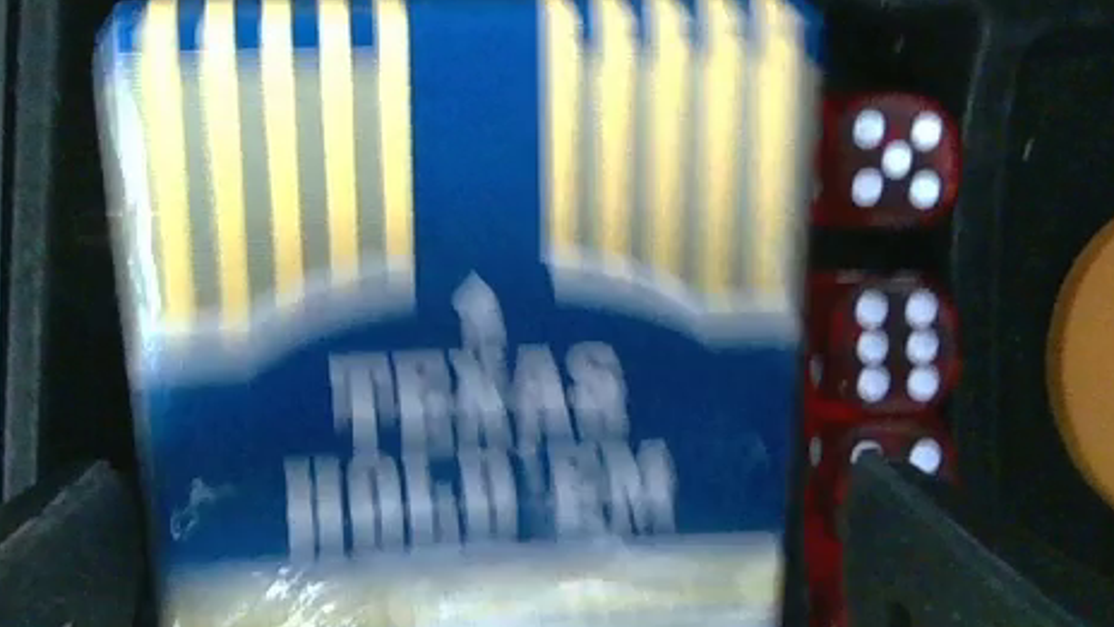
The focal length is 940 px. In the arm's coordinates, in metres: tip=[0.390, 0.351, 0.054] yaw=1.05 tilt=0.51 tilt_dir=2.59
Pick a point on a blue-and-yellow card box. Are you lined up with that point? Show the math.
Blue-and-yellow card box: pixel (459, 248)
Spot straight below the gripper: (488, 516)
Offset right in the image ~ -0.004 m
Offset up in the image ~ 0.027 m
Image right, in the arm's axes = (cos(yaw), sin(yaw)) = (cos(1.05), sin(1.05)) = (0.498, 0.867)
Image up, in the arm's axes = (-sin(yaw), cos(yaw)) = (-0.867, 0.498)
Move = offset right * image right + offset up * image up = -0.004 * (0.498, 0.867) + 0.027 * (-0.867, 0.498) = (-0.025, 0.010) m
Target = tip + move = (0.390, 0.351) + (-0.025, 0.010) = (0.365, 0.361) m
Length of the move = sqrt((-0.025)**2 + 0.010**2) = 0.027 m
Lined up (within 0.02 m)? 0.027 >= 0.02, so no
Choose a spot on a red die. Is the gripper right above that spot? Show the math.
Red die: pixel (891, 152)
Spot straight below the gripper: (488, 516)
Offset right in the image ~ 0.048 m
Offset up in the image ~ 0.038 m
Image right, in the arm's axes = (cos(yaw), sin(yaw)) = (cos(1.05), sin(1.05)) = (0.498, 0.867)
Image up, in the arm's axes = (-sin(yaw), cos(yaw)) = (-0.867, 0.498)
Move = offset right * image right + offset up * image up = 0.048 * (0.498, 0.867) + 0.038 * (-0.867, 0.498) = (-0.009, 0.061) m
Target = tip + move = (0.390, 0.351) + (-0.009, 0.061) = (0.381, 0.412) m
Length of the move = sqrt((-0.009)**2 + 0.061**2) = 0.062 m
Lined up (within 0.02 m)? 0.062 >= 0.02, so no
